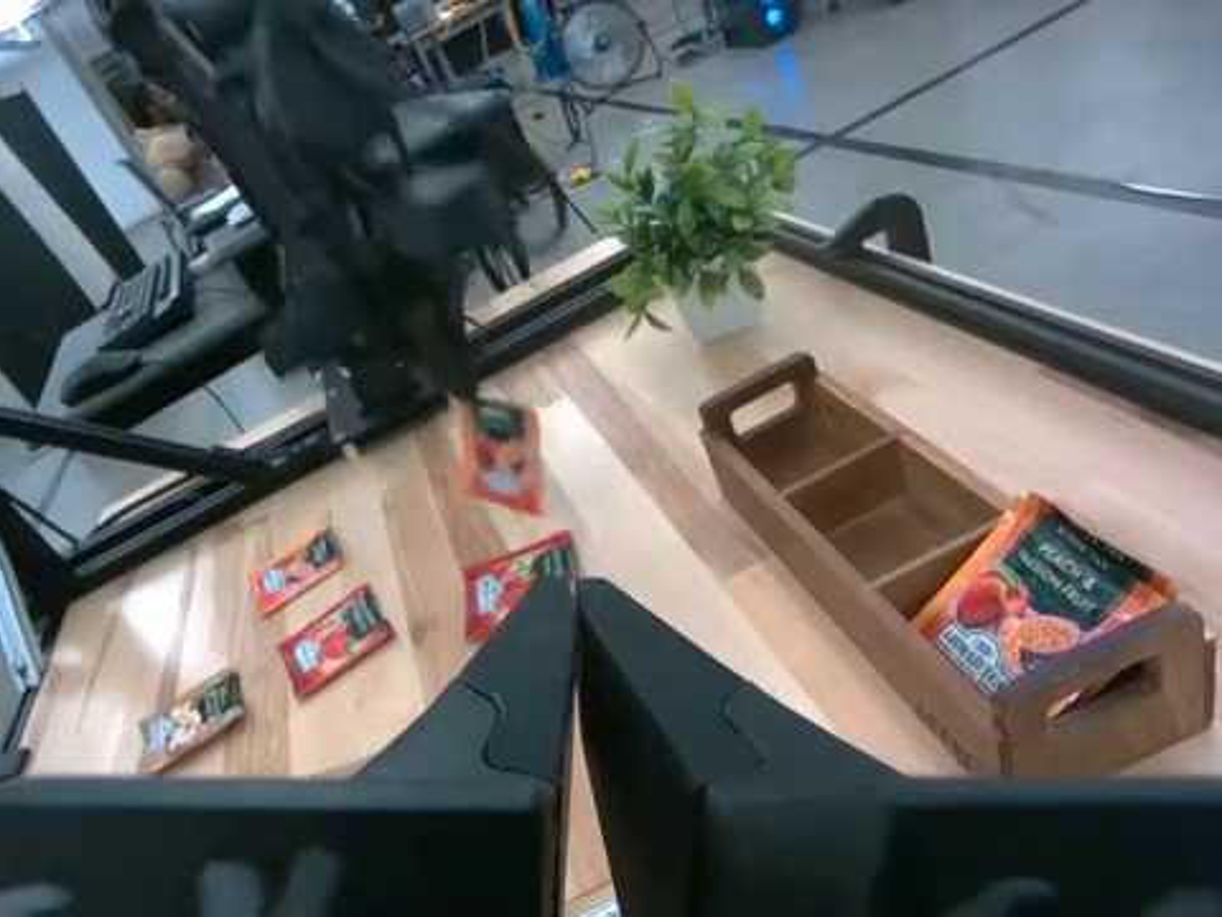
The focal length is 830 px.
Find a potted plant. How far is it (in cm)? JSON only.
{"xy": [706, 194], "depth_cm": 56.1}
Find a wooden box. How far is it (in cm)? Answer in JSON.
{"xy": [871, 513], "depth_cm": 42.1}
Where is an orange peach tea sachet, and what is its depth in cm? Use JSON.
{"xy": [1045, 587], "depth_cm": 30.1}
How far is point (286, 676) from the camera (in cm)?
54.5
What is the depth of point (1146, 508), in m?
0.369
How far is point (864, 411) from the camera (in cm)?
42.9
